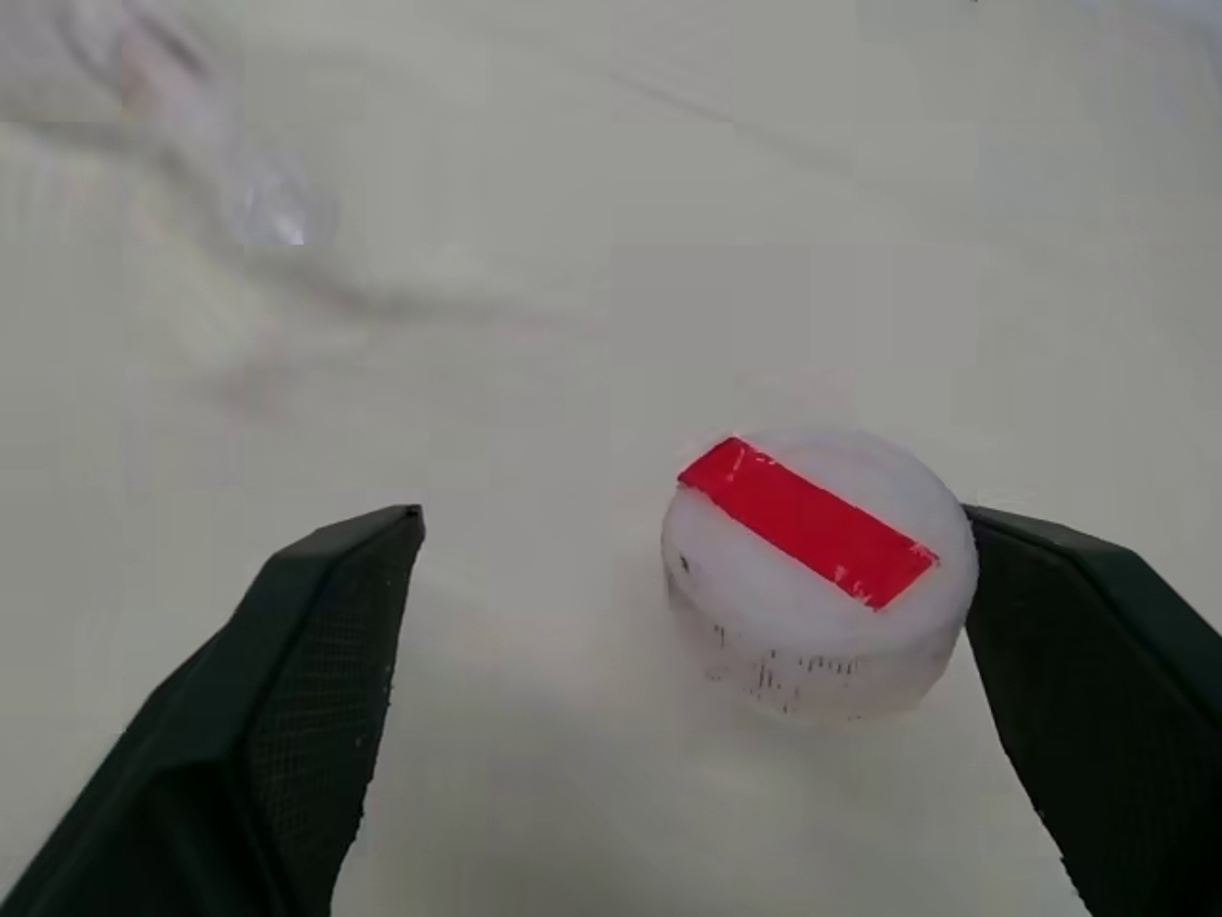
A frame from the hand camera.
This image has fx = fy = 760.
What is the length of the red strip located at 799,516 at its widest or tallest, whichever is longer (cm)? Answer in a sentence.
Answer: Measured along its longest side, the red strip located at 799,516 is about 2.8 centimeters.
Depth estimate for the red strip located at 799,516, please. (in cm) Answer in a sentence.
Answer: The distance between the lens and the red strip located at 799,516 is 8.4 centimeters.
